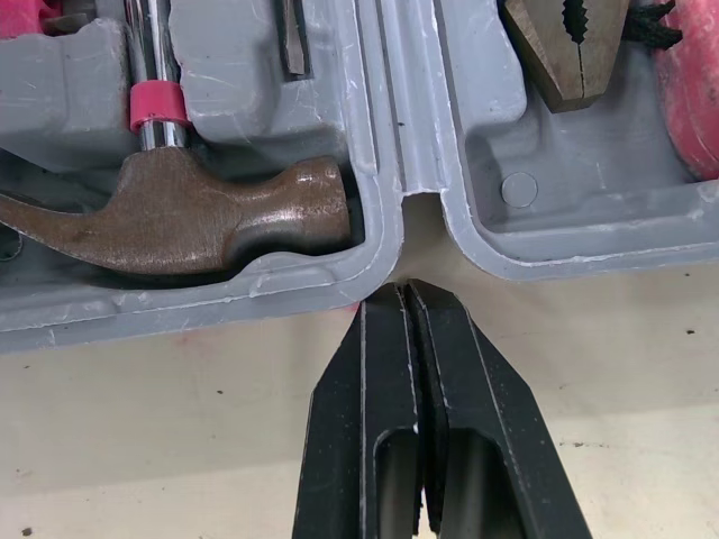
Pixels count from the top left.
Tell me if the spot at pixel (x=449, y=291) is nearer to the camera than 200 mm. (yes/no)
yes
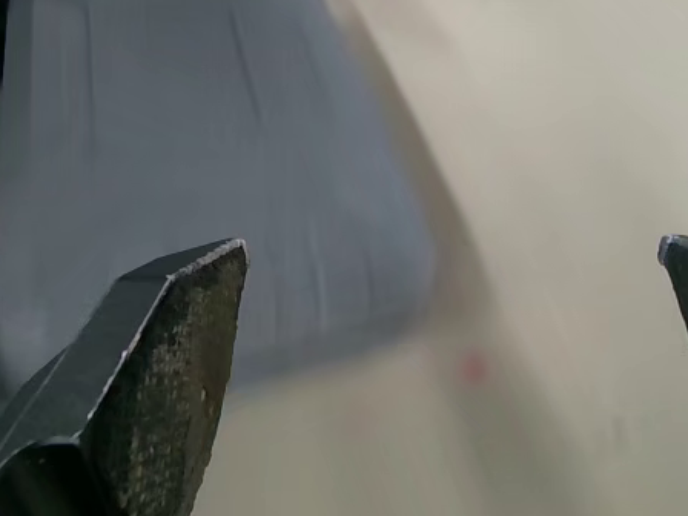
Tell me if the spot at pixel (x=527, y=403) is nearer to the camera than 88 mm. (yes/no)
no
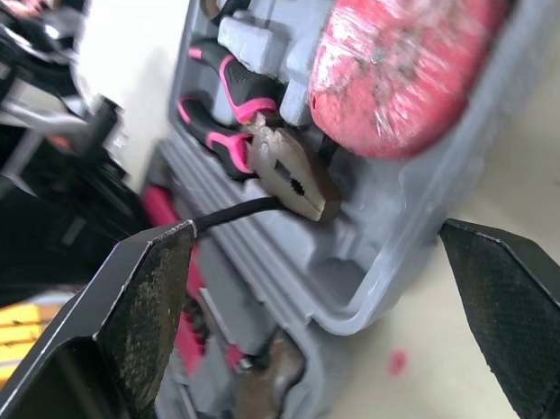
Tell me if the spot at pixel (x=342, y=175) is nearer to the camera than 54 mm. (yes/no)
no
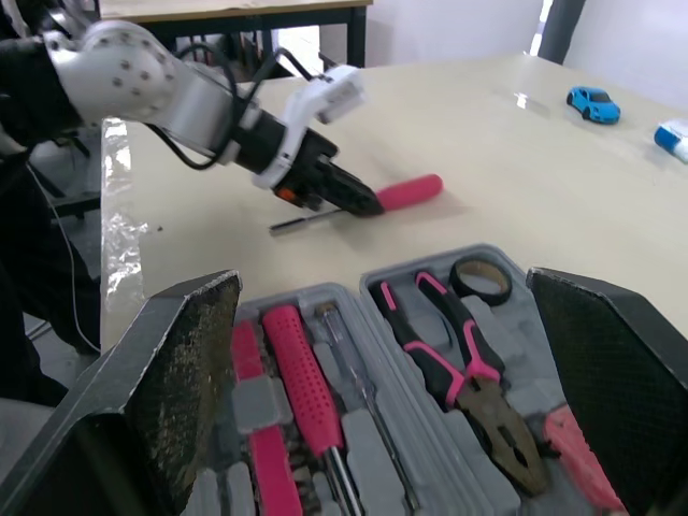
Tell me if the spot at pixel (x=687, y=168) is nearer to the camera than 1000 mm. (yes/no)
yes
